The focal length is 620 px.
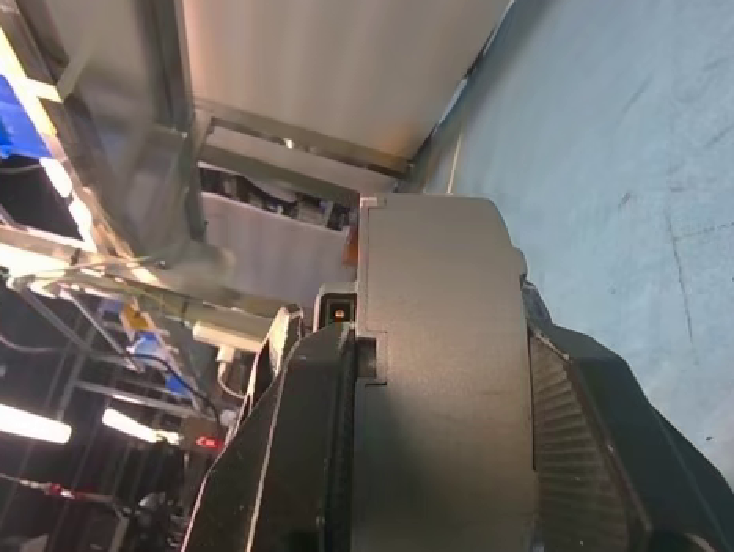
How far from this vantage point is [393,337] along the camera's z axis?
9.3 centimetres

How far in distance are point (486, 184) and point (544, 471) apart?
0.545 m

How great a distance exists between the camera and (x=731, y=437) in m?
0.204

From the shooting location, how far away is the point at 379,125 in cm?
94.1

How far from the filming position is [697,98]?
0.280 m

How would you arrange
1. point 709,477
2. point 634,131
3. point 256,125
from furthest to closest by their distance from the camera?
point 256,125
point 634,131
point 709,477

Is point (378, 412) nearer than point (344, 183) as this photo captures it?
Yes

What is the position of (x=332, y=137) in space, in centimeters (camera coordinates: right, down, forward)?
(-5.4, -21.8, 98.5)

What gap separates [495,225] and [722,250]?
17.0 cm

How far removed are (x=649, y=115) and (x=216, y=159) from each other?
2.816 ft

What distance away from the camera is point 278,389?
78mm

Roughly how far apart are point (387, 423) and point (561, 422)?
2.3cm

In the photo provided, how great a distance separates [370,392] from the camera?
0.290ft

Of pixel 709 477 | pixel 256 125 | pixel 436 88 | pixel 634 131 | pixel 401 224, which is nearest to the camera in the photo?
pixel 709 477

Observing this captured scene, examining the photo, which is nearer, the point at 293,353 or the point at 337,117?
the point at 293,353

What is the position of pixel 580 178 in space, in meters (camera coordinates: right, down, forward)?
(0.131, -0.059, 0.381)

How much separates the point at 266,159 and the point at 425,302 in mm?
1003

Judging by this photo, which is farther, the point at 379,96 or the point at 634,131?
the point at 379,96

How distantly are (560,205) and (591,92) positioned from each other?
0.078 m

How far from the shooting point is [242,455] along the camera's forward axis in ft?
0.227

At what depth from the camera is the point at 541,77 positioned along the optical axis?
52.5 centimetres

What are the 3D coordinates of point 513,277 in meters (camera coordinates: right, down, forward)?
(0.023, 0.000, 0.098)

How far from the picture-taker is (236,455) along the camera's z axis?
69 mm
